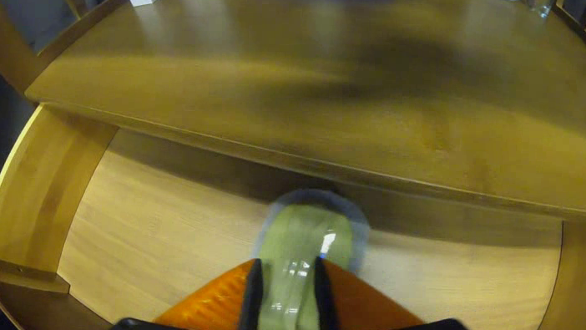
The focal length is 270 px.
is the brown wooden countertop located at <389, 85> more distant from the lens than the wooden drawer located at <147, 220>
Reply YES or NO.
NO
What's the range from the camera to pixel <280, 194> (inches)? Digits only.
8.6
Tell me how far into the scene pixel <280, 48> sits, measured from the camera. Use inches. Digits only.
5.2
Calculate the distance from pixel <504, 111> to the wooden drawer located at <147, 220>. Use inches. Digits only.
10.8
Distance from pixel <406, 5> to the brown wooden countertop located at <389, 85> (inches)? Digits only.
4.1
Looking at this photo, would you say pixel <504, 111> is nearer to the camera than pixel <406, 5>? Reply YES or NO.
YES
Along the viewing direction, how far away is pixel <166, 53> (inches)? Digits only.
5.6
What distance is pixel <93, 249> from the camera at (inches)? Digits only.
8.0
